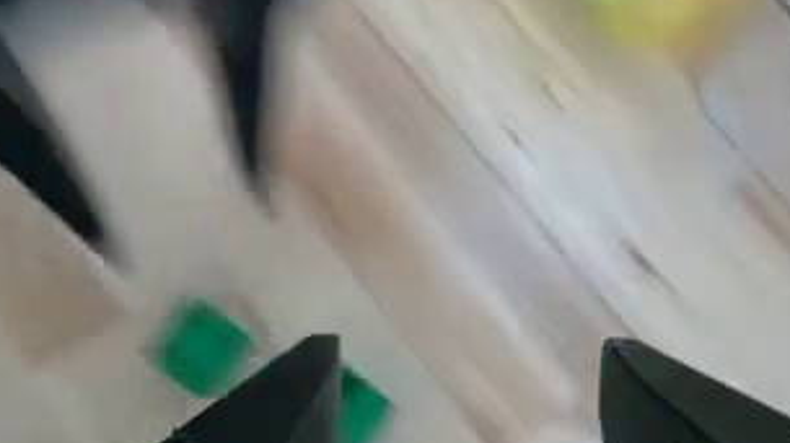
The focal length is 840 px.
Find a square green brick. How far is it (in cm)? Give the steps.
Pixel: (205, 343)
Edge pixels: (179, 384), (224, 315)
Apparent span = √((224 − 179)² + (384 − 315)²) = 82 px
True span ≈ 3.3 cm
Depth = focal length × true span ÷ apparent span = 840 × 3.3 ÷ 82 = 33.8 cm
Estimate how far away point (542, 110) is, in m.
0.380
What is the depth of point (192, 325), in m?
0.339
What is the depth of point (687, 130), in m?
0.377
